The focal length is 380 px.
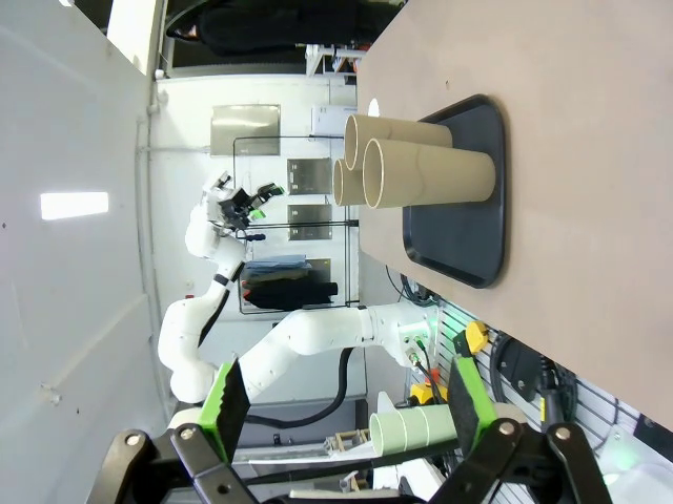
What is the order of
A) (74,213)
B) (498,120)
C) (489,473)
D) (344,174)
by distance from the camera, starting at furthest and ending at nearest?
1. (74,213)
2. (344,174)
3. (498,120)
4. (489,473)

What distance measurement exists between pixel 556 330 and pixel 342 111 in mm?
4172

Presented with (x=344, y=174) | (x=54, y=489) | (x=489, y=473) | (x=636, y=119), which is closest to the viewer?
(x=489, y=473)

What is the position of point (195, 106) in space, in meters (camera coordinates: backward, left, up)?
(-3.930, 1.699, 1.788)

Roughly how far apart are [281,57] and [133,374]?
389.7cm

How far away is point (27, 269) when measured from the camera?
1722mm

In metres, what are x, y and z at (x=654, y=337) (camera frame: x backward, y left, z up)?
(-0.233, -0.255, -0.062)

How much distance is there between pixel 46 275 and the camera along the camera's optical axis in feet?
6.391

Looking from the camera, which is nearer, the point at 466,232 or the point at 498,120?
the point at 498,120

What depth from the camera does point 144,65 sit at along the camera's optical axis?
3.413m

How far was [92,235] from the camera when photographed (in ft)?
8.642

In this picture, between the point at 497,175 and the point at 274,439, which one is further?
the point at 274,439

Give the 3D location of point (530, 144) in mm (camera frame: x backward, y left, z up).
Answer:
(-385, -214, 134)

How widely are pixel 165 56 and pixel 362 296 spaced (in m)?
3.799

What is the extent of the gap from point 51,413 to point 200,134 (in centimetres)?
326.3

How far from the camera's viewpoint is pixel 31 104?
159.9 centimetres

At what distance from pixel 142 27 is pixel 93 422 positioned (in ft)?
13.115

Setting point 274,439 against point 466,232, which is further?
point 274,439

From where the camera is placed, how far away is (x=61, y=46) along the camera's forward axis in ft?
5.844

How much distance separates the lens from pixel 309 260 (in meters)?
4.252

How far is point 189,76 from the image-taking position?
393.4 cm

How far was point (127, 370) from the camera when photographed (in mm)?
3169

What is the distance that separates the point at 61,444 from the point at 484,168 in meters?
2.771
